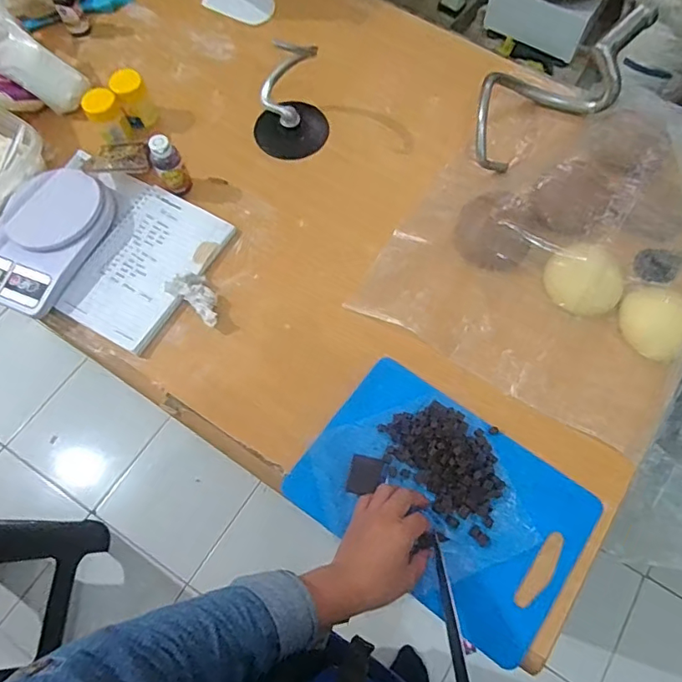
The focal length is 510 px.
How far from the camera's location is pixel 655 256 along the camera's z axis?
61.6cm

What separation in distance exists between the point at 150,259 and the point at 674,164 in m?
0.68

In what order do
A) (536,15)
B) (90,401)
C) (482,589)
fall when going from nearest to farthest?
1. (482,589)
2. (90,401)
3. (536,15)

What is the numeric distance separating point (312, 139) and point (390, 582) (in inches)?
24.03

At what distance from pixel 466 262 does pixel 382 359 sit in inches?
6.44

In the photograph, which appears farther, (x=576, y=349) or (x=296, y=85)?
(x=296, y=85)

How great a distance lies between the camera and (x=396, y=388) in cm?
60.0

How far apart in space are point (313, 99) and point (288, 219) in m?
0.21

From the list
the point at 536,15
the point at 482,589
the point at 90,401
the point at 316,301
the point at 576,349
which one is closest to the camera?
the point at 482,589

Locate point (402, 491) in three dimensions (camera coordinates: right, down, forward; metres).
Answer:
(0.064, 0.155, 0.512)

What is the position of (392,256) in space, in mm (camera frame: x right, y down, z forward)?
(69, -110, 668)

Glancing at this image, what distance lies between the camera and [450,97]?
0.79m

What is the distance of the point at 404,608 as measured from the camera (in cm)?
114.9

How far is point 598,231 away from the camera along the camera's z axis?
0.63m

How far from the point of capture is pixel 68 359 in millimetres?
1451

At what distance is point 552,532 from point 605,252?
1.122ft

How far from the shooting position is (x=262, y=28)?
86.6 cm

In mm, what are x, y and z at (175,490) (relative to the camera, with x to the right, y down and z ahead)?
(-410, 376, 1289)

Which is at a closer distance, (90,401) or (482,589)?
(482,589)

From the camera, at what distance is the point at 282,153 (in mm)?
765

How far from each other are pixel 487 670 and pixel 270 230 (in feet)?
3.61

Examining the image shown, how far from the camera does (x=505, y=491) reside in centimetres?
54.3

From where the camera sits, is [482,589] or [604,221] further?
[604,221]
